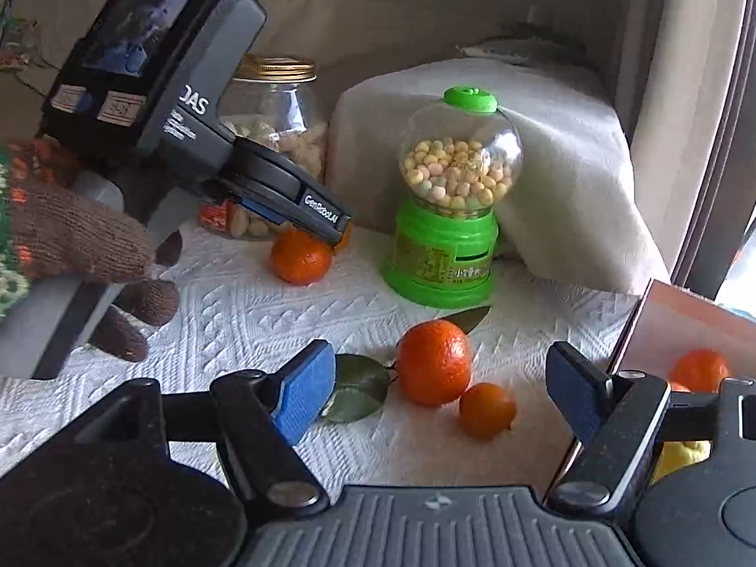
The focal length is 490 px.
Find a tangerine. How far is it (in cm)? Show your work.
Location: (434, 355)
Endpoints: (430, 406), (436, 320)
Size in pixels = sqrt((436 - 430)^2 + (406 - 320)^2) = 86 px
Physical size ≈ 4.5 cm
Depth = focal length * physical size / size in pixels = 490 * 4.5 / 86 = 25.6 cm
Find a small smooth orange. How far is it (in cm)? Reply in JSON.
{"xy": [485, 406], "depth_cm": 23.7}
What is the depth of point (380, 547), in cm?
4.8
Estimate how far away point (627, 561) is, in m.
0.044
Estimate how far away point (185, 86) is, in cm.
15.8
